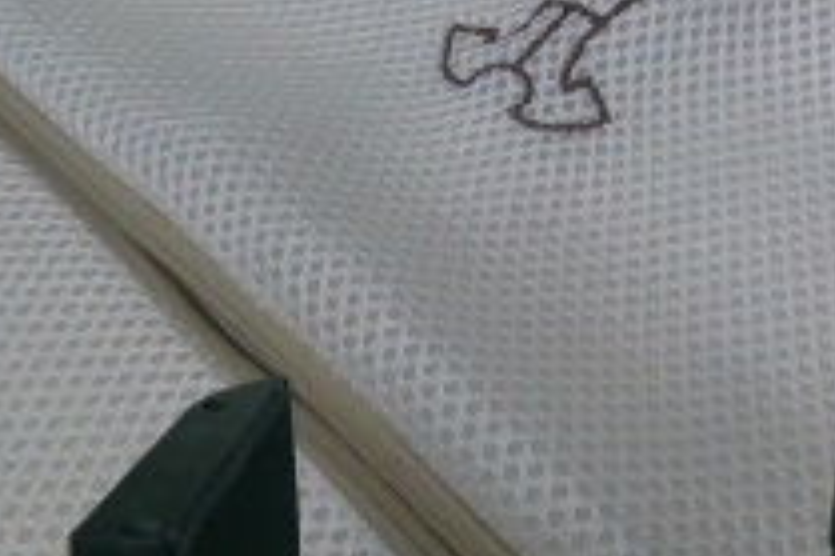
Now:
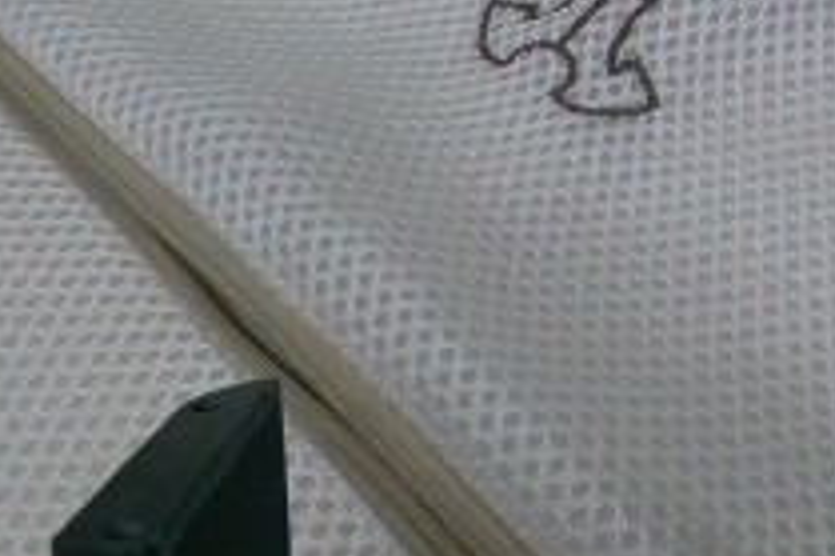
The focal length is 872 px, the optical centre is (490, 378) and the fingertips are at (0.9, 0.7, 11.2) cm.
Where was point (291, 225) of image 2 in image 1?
[266, 234]
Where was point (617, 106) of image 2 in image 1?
[571, 121]
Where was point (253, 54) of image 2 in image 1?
[229, 78]
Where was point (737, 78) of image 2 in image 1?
[682, 93]
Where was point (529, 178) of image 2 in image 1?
[489, 188]
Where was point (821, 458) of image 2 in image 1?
[788, 458]
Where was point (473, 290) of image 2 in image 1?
[436, 291]
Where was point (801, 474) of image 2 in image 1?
[768, 474]
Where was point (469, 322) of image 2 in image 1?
[432, 320]
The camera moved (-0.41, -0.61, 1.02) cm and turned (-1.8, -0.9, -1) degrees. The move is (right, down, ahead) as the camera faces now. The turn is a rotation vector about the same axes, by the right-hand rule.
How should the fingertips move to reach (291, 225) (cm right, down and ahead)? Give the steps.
Match in image 1: (266, 234)
Lens distortion: small
Without the rotation = (266, 234) rotated by (1.8, 0.9, 1) degrees = (282, 203)
Parallax in y = 203 - 225 = -22 px
Pixels from centre = 203 - 378 = -175 px
Depth = (focal length * move down - pixels from centre * move ahead) / parallax = (872 * (-0.61) - (-175) * 1.02) / (-22) = (-531.92 - (-178.5)) / (-22) = -353.42 / (-22) = 16.1 cm
Right of the camera = (x - centre x) * depth / focal length = (291 - 490) * 16.1 / 872 = -3.7 cm
Down from the camera = (y - centre y) * depth / focal length = (225 - 378) * 16.1 / 872 = -2.8 cm
Offset = (right, down, depth) - fingertips = (-3.7, -2.8, 16.1) - (0.9, 0.7, 11.2) = (-4.6, -3.5, 4.9) cm
Between the fingers? no
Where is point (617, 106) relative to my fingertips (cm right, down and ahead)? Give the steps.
Match in image 1: (571, 121)
Lens distortion: small
Without the rotation = (571, 121) rotated by (1.8, 0.9, 1) degrees = (590, 92)
Parallax in x = 590 - 617 = -27 px
Pixels from centre = 590 - 490 = 100 px
Depth = (focal length * move right - pixels from centre * move ahead) / parallax = (872 * (-0.41) - 100 * 1.02) / (-27) = (-357.52 - 102) / (-27) = -459.52 / (-27) = 17.0 cm
Right of the camera = (x - centre x) * depth / focal length = (617 - 490) * 17.0 / 872 = 2.5 cm
Down from the camera = (y - centre y) * depth / focal length = (106 - 378) * 17.0 / 872 = -5.3 cm
Offset = (right, down, depth) - fingertips = (2.5, -5.3, 17.0) - (0.9, 0.7, 11.2) = (1.6, -6.0, 5.8) cm
Between the fingers? no
